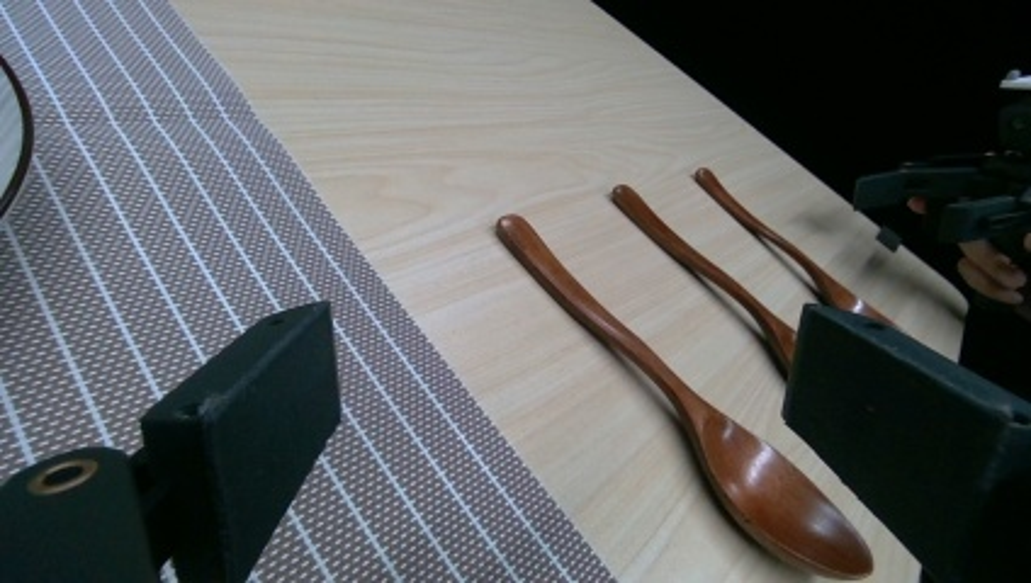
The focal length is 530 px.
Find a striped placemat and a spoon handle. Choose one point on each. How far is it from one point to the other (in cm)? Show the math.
Striped placemat: pixel (173, 236), depth ≈ 16.4 cm
Spoon handle: pixel (516, 234), depth ≈ 23.3 cm
Gap across the image ≈ 10.8 cm
Depth gap = 23.3 − 16.4 = 6.9 cm
Distance = √(gap across the image² + depth gap²) = √(10.8² + 6.9²) = 12.8 cm
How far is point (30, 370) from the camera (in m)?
0.123
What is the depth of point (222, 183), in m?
0.187
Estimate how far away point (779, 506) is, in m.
0.177
